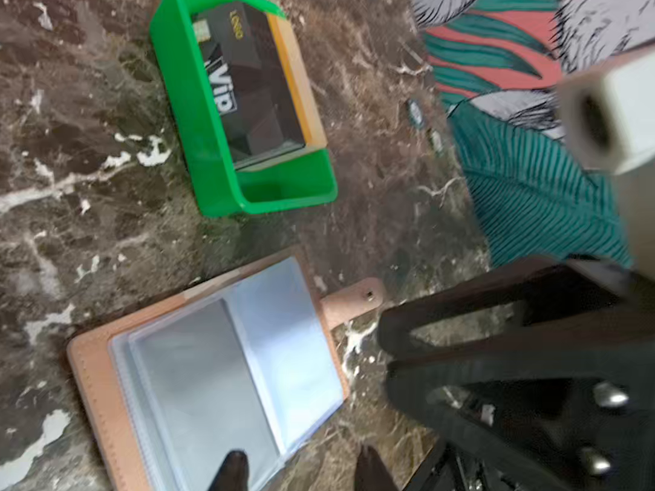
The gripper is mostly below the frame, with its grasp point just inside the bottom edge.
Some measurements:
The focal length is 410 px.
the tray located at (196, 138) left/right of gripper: left
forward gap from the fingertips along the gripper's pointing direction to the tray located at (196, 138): 16 centimeters
